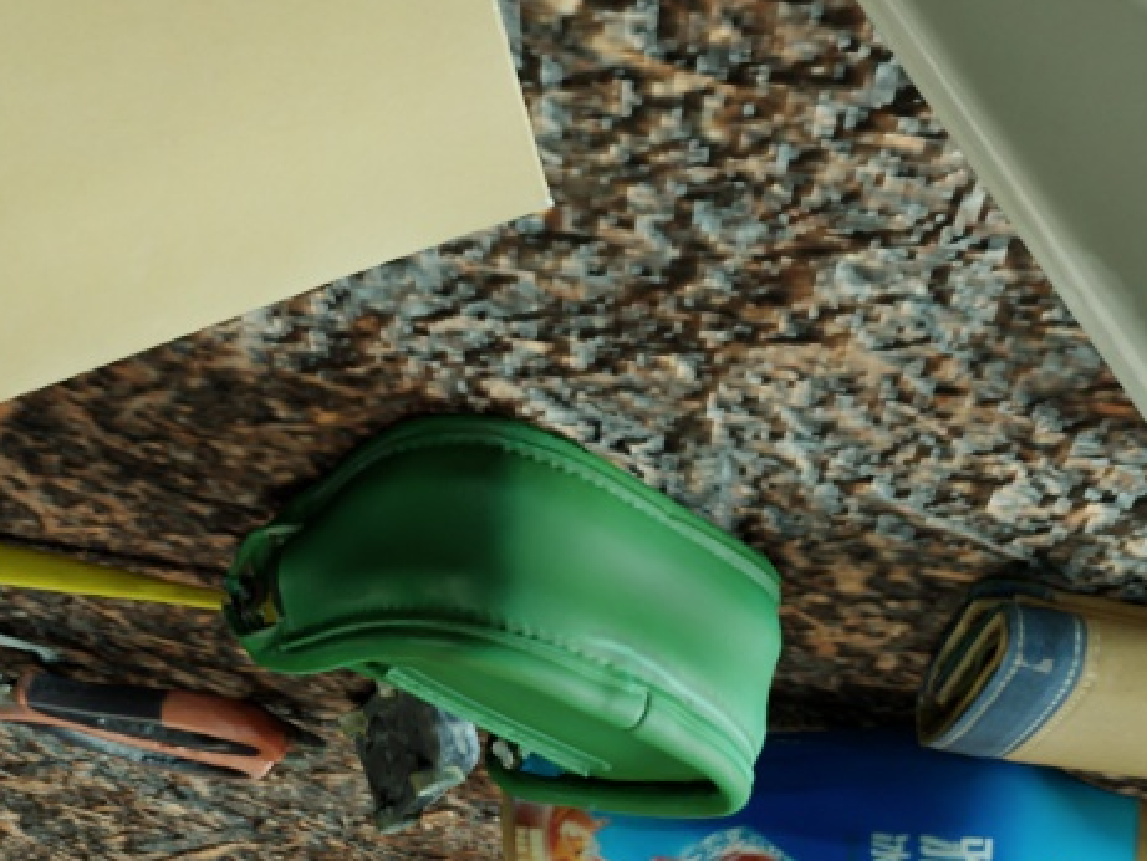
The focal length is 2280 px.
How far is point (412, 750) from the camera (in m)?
0.716
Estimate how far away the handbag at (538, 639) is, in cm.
61.0
